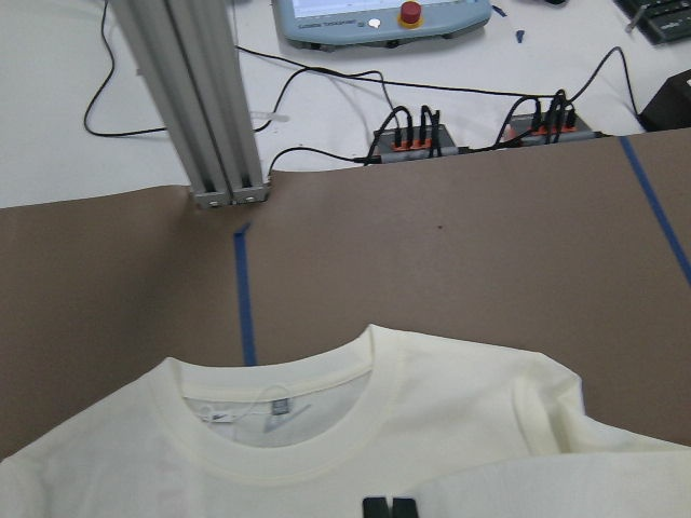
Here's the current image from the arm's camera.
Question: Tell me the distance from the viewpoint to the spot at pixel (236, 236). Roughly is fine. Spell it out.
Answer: forty-five centimetres

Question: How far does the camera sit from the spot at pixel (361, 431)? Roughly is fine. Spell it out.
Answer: thirty-eight centimetres

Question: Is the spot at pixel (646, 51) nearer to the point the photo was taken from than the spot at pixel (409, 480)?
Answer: no

